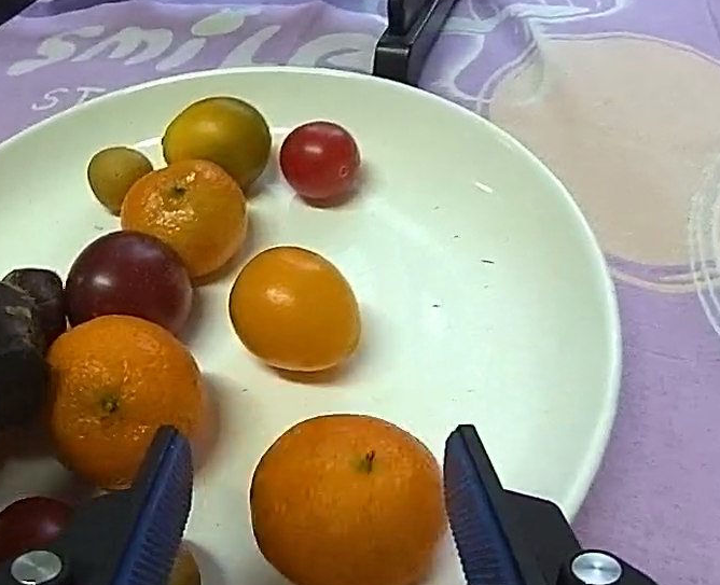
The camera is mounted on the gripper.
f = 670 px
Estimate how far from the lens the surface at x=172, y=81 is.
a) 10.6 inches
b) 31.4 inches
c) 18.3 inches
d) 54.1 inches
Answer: a)
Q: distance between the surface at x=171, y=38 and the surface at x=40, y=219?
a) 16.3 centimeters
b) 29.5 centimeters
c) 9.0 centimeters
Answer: a)
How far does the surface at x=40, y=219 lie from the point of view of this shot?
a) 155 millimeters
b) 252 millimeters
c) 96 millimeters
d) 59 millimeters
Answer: b)
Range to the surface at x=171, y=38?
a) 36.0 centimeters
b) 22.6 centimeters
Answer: a)
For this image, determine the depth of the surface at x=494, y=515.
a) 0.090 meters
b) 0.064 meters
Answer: a)
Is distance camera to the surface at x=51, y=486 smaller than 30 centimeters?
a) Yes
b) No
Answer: a)
